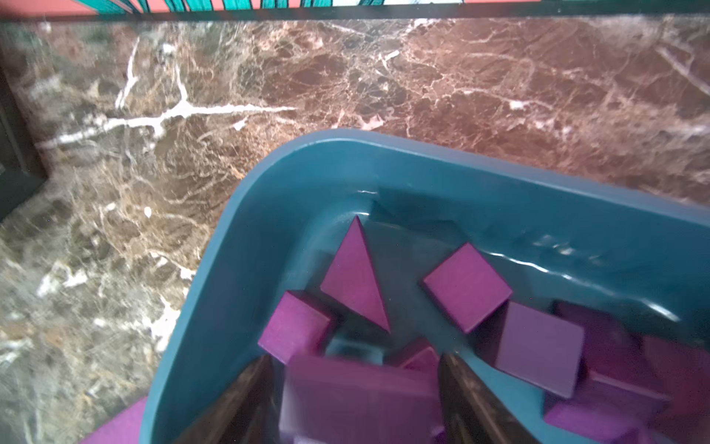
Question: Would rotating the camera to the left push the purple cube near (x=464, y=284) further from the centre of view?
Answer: Yes.

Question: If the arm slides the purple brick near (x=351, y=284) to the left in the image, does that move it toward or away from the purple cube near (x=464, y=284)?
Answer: Away from.

